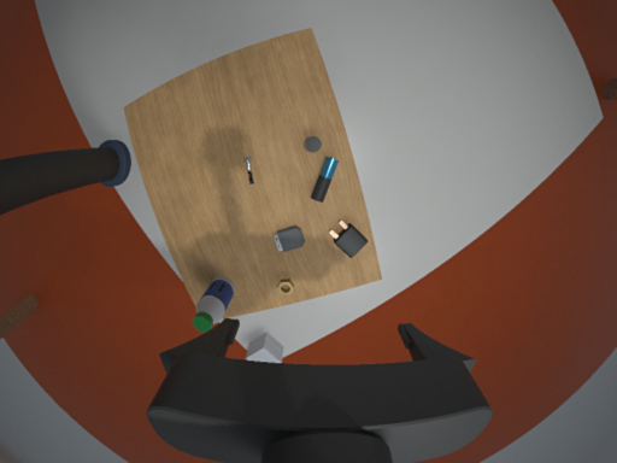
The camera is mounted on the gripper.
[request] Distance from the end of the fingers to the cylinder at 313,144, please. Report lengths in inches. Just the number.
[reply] 11.5
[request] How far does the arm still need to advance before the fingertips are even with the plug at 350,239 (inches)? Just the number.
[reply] 10.8
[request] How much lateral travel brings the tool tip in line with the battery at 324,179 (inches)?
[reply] right 0.6
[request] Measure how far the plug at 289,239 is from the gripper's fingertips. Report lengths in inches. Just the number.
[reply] 11.3
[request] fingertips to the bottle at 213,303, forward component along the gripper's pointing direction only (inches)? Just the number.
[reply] 8.1
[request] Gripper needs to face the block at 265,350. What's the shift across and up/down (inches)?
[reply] left 3.5 / down 9.6
